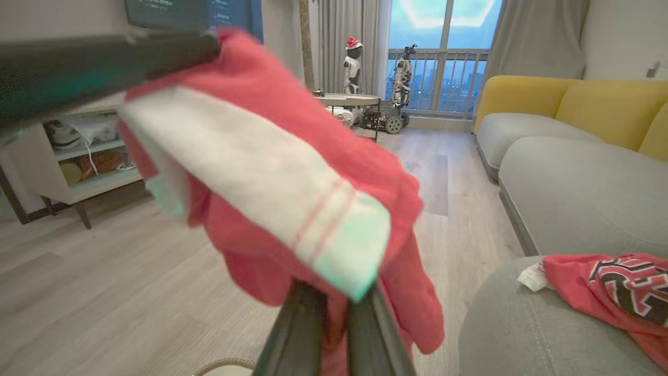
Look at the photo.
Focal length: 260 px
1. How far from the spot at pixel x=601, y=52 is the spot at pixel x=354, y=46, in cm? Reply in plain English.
The spot at pixel x=354, y=46 and the spot at pixel x=601, y=52 sit about 237 cm from each other.
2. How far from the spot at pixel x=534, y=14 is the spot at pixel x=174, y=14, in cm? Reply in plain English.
The spot at pixel x=174, y=14 and the spot at pixel x=534, y=14 sit about 338 cm from each other.
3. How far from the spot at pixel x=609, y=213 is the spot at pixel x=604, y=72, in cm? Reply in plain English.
The spot at pixel x=604, y=72 and the spot at pixel x=609, y=213 sit about 253 cm from each other.
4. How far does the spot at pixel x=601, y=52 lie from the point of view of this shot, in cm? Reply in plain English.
The camera is separated from the spot at pixel x=601, y=52 by 225 cm.
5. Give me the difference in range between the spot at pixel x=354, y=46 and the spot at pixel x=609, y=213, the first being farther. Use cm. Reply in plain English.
In this image, the spot at pixel x=354, y=46 is behind the spot at pixel x=609, y=213 by roughly 248 cm.
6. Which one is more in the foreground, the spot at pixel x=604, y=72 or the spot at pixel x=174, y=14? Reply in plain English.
Between the spot at pixel x=604, y=72 and the spot at pixel x=174, y=14, the lens is nearest to the spot at pixel x=174, y=14.
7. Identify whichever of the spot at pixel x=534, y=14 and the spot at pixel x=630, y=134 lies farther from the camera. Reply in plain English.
Between the spot at pixel x=534, y=14 and the spot at pixel x=630, y=134, the more distant from the lens is the spot at pixel x=534, y=14.
